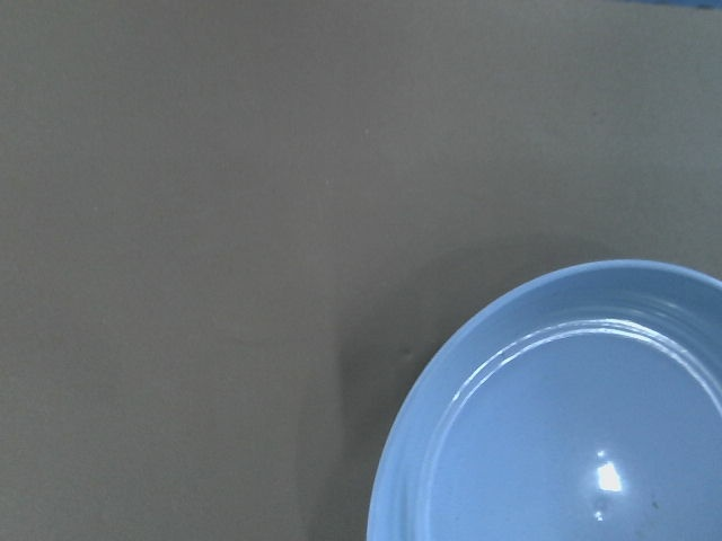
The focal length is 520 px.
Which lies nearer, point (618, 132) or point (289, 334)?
point (289, 334)

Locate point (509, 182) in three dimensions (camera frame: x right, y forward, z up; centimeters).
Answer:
(6.1, 21.7, 3.8)

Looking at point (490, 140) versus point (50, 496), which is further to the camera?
point (490, 140)

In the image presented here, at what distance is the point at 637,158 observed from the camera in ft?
0.75

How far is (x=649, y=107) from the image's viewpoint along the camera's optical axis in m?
0.23

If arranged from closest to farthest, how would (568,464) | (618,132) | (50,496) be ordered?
1. (50,496)
2. (568,464)
3. (618,132)

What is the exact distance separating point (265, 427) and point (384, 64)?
150 mm

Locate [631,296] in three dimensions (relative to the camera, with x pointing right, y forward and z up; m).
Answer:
(0.104, 0.203, -0.009)

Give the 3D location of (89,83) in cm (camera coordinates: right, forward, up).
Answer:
(-10.0, 19.3, 7.0)

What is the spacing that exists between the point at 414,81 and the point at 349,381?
0.404 ft

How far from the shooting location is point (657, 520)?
20.6 centimetres

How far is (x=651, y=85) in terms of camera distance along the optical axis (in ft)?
0.76

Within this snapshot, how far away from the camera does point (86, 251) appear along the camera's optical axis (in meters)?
0.19

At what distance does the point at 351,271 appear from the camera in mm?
205

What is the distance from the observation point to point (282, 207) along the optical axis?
0.20 meters

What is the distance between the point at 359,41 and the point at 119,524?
0.667 ft

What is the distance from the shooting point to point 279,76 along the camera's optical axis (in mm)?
205

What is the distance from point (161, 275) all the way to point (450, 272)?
11.1 centimetres

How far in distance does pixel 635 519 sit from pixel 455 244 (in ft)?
0.42

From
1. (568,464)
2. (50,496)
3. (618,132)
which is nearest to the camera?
(50,496)

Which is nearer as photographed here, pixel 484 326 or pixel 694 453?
pixel 484 326

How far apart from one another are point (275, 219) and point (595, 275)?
0.12 meters

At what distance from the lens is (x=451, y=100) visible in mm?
215
